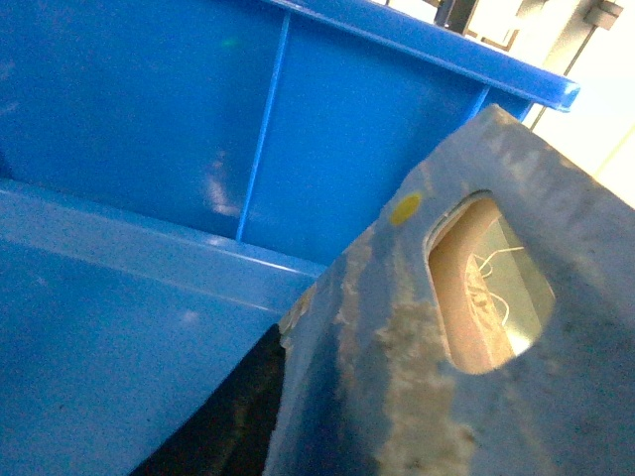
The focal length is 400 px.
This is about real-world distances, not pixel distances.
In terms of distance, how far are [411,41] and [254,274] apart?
15.2 cm

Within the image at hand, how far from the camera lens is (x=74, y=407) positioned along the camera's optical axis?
0.188m

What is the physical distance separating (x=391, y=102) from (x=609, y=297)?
6.21 inches

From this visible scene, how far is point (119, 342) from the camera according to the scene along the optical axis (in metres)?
0.215

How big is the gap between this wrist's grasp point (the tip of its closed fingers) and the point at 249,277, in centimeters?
15.4

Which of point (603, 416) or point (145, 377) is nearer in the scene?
point (603, 416)

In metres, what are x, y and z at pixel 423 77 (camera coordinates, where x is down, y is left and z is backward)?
(-0.079, -0.048, -0.187)

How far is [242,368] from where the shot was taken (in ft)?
0.249

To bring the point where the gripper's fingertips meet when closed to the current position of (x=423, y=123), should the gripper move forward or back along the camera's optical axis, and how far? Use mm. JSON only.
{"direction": "forward", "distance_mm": 94}

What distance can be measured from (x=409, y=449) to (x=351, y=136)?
0.546ft

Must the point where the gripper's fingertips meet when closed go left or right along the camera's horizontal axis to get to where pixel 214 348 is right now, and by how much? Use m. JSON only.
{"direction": "left", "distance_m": 0.070}

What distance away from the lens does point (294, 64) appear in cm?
18.8

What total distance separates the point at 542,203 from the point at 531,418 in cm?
3.8

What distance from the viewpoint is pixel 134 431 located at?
0.186 metres

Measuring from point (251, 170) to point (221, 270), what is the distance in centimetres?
6.6

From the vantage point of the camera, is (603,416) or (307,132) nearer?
(603,416)

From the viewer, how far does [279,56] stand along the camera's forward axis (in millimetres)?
184

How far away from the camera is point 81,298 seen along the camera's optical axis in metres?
0.226

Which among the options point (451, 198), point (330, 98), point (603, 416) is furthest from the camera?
point (330, 98)

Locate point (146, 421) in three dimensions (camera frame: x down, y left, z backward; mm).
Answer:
(85, 85, -191)

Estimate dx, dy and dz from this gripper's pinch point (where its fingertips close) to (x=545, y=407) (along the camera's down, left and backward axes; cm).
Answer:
(0.4, -2.9, 3.5)

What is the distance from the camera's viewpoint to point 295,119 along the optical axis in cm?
20.2

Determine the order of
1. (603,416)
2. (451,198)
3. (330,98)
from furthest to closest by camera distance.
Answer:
(330,98) > (451,198) > (603,416)

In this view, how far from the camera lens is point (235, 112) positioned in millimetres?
202

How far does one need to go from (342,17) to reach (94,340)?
0.203 m

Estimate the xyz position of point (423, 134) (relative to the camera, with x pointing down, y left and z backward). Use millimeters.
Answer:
(-56, -51, -198)

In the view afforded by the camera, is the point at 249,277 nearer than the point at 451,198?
No
